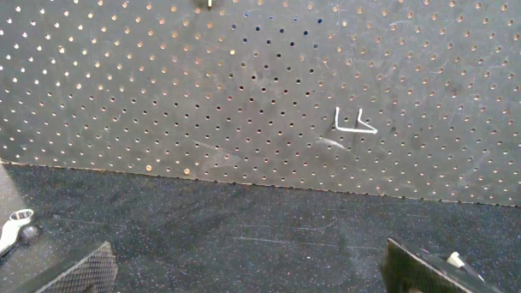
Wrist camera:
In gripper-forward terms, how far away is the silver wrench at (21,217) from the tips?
15.3 centimeters
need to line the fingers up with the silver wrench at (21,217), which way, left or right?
left
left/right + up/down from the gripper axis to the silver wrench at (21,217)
25.2 centimeters to the left; 12.2 centimeters down
